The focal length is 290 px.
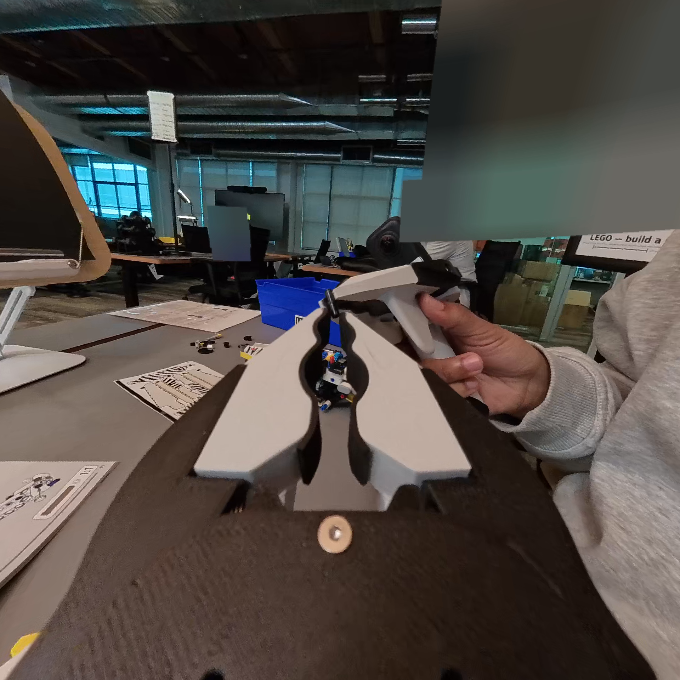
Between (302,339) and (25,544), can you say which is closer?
(302,339)

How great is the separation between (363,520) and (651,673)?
43 millimetres

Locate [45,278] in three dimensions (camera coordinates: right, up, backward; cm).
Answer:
(-34.7, 7.3, -33.7)

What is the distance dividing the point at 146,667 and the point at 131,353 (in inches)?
20.44

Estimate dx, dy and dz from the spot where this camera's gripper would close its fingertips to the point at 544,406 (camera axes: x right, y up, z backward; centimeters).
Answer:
(16.1, -6.6, -7.2)

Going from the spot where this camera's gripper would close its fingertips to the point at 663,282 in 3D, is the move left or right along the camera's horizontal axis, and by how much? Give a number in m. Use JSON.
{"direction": "right", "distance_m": 0.254}

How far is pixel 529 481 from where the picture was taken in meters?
0.06

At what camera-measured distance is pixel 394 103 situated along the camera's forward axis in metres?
3.91

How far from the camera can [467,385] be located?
0.690ft

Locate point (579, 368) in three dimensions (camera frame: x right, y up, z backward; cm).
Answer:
(19.8, -2.3, -23.5)

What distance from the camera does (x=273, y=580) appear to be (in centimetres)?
4.5

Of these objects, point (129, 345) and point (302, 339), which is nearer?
point (302, 339)

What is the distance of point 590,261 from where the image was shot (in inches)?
24.01

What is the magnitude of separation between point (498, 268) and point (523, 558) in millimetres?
2359

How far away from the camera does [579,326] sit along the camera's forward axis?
3922mm

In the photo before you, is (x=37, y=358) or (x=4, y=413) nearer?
(x=4, y=413)

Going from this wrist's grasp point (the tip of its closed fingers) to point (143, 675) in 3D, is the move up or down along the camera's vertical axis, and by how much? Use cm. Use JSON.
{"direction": "down", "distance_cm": 5.8}

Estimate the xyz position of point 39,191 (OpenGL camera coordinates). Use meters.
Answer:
(-0.364, 0.181, -0.346)

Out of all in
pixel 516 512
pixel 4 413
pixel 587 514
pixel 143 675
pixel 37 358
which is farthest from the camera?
pixel 37 358

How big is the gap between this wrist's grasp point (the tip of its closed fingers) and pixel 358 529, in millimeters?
112

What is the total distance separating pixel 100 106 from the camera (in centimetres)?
467.3

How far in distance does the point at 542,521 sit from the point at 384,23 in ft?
14.55

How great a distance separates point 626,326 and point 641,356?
33 mm

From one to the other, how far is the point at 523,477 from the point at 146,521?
0.259ft

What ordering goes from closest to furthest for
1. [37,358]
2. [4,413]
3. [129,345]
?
[4,413], [37,358], [129,345]

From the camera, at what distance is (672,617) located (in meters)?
0.16

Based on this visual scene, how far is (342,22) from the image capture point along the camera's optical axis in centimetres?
301.3
